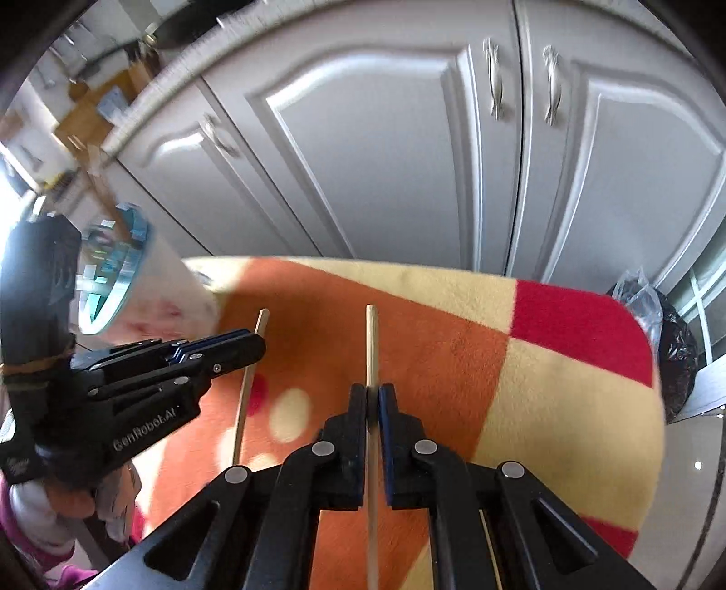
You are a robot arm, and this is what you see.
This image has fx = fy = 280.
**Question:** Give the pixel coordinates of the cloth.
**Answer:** (567,408)

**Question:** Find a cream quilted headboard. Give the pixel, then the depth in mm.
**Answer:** not visible

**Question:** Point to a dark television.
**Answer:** not found

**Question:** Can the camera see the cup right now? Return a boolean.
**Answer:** true

